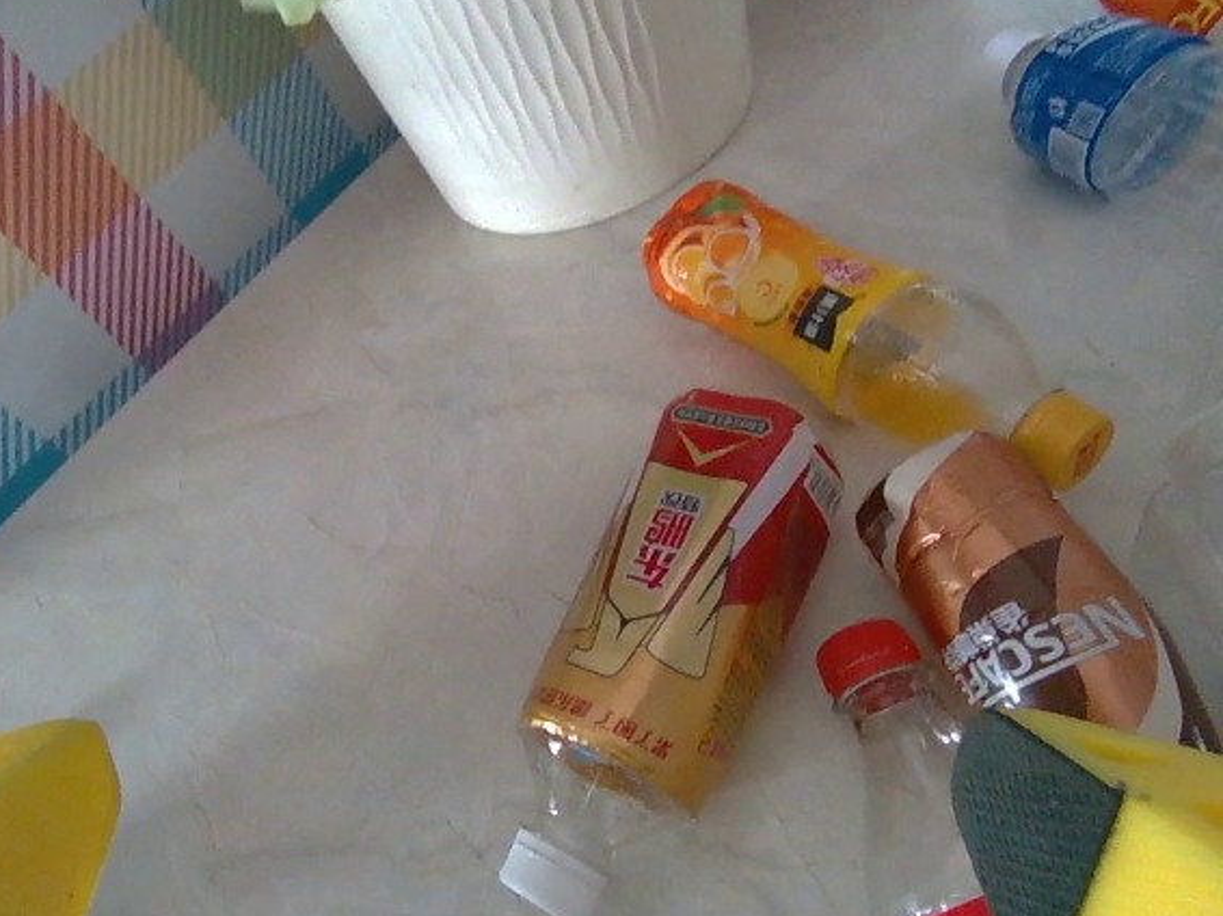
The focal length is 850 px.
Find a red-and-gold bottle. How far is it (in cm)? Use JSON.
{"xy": [694, 599], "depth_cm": 26.8}
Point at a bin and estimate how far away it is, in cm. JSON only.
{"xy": [532, 48], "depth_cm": 42.0}
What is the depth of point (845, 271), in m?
0.329
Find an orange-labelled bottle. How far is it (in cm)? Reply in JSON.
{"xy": [802, 297], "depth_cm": 33.5}
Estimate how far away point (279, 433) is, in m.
0.505
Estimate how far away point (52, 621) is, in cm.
48.1
